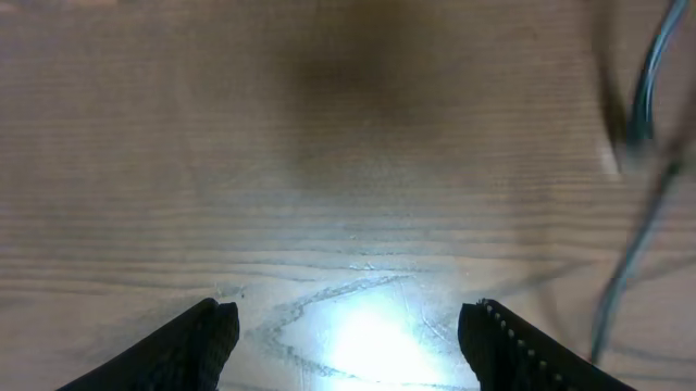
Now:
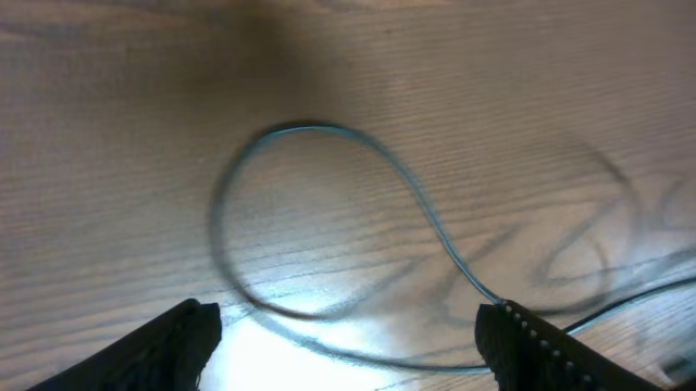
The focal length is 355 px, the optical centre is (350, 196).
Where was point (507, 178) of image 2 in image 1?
out of view
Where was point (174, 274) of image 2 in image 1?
[325, 229]
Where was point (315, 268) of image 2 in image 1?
[461, 250]
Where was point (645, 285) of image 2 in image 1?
out of view
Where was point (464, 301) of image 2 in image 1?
[625, 323]
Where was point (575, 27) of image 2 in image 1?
out of view
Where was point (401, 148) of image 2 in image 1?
[580, 135]
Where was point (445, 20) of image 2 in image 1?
out of view
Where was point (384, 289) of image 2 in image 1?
[531, 288]
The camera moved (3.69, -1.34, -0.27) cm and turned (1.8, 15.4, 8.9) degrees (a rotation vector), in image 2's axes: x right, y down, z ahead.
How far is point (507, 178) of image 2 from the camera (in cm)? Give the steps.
In image 1: out of view, so can't triangulate
Depth by eye: about 28.0 cm
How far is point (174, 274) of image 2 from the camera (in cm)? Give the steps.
In image 1: (325, 229)
Lens distortion: small
Corrected for the turn = (325, 229) rotated by (-1.8, -15.4, -8.9) degrees = (232, 254)
Disparity in x = 232 - 174 = 58 px
Pixels from centre = 232 - 350 = -118 px
Depth = (focal length * move right - pixels from centre * move ahead) / disparity = (355 * 3.69 - (-118) * (-0.27)) / 58 = (1309.95 - 31.86) / 58 = 1278.09 / 58 = 22.0 cm
